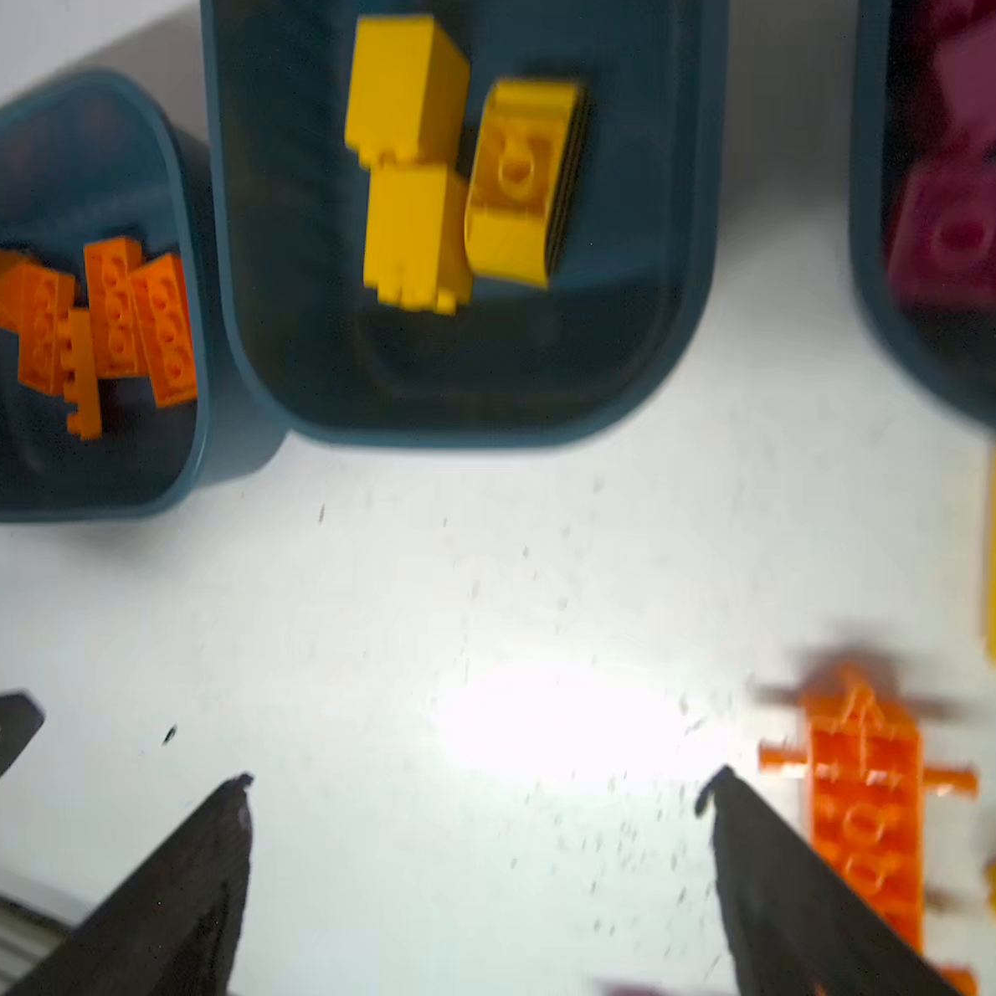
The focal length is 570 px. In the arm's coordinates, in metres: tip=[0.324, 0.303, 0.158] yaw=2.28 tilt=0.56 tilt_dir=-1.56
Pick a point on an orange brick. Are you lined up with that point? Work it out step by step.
Orange brick: pixel (160, 279)
Spot straight below the gripper: (636, 578)
Error right in the image ≈ -0.237 m
Error up in the image ≈ 0.124 m
Image right, in the arm's axes = (cos(yaw), sin(yaw)) = (cos(2.28), sin(2.28)) = (-0.651, 0.759)
Image up, in the arm's axes = (-sin(yaw), cos(yaw)) = (-0.759, -0.651)
Move = error right · image right + error up · image up = -0.237 · (-0.651, 0.759) + 0.124 · (-0.759, -0.651) = (0.060, -0.261) m
Goal = tip + move = (0.324, 0.303) + (0.060, -0.261) = (0.384, 0.042) m
Length of the move = √(0.060² + (-0.261)²) = 0.268 m
Lined up (within 0.02 m)? 0.268 ≥ 0.02, so no
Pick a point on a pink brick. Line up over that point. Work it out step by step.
Pink brick: pixel (968, 223)
Spot straight below the gripper: (636, 578)
Error right in the image ≈ 0.090 m
Error up in the image ≈ 0.110 m
Image right, in the arm's axes = (cos(yaw), sin(yaw)) = (cos(2.28), sin(2.28)) = (-0.651, 0.759)
Image up, in the arm's axes = (-sin(yaw), cos(yaw)) = (-0.759, -0.651)
Move = error right · image right + error up · image up = 0.090 · (-0.651, 0.759) + 0.110 · (-0.759, -0.651) = (-0.142, -0.003) m
Goal = tip + move = (0.324, 0.303) + (-0.142, -0.003) = (0.182, 0.300) m
Length of the move = √((-0.142)² + (-0.003)²) = 0.142 m
Lined up already (within 0.02 m)? 0.142 ≥ 0.02, so no
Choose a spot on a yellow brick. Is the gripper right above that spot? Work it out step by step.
Yellow brick: pixel (411, 69)
Spot straight below the gripper: (636, 578)
Error right in the image ≈ -0.076 m
Error up in the image ≈ 0.174 m
Image right, in the arm's axes = (cos(yaw), sin(yaw)) = (cos(2.28), sin(2.28)) = (-0.651, 0.759)
Image up, in the arm's axes = (-sin(yaw), cos(yaw)) = (-0.759, -0.651)
Move = error right · image right + error up · image up = -0.076 · (-0.651, 0.759) + 0.174 · (-0.759, -0.651) = (-0.083, -0.171) m
Goal = tip + move = (0.324, 0.303) + (-0.083, -0.171) = (0.241, 0.132) m
Length of the move = √((-0.083)² + (-0.171)²) = 0.190 m
Lined up (within 0.02 m)? 0.190 ≥ 0.02, so no
